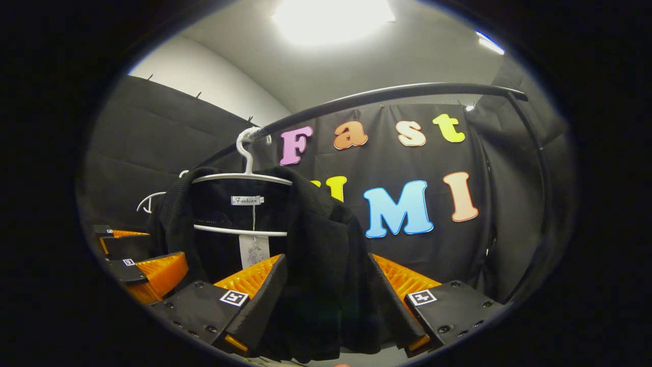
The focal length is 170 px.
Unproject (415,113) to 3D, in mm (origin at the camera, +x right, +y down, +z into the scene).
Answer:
(598, -568, 882)

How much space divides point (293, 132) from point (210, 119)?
70.3 cm

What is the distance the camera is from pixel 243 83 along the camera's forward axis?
163.3cm

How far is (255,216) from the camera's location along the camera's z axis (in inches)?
9.46

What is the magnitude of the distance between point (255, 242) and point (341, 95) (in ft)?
8.624

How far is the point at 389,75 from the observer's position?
1.645m

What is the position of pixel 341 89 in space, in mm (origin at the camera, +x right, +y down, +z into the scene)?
(217, -1678, 2046)

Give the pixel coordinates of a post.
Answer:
(543, 167)

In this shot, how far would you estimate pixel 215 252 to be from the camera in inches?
7.84

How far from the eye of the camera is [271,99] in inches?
85.47

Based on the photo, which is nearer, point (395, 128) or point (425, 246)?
point (425, 246)

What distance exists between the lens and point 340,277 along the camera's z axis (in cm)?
19.7

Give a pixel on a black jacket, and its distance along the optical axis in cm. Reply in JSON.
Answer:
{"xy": [316, 229], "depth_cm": 21.2}

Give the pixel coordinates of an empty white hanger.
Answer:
(147, 201)

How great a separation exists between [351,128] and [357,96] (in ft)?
3.008

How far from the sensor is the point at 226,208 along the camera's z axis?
0.225m

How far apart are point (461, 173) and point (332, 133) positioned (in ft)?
2.830

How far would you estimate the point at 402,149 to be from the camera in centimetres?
83.8

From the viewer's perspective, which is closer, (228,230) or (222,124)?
(228,230)

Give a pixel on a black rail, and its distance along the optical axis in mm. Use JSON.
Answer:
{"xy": [382, 94], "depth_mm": 153}
